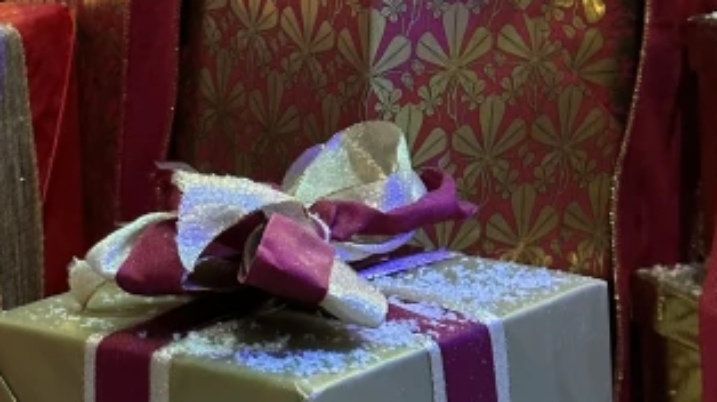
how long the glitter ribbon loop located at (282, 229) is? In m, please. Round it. 0.2 m
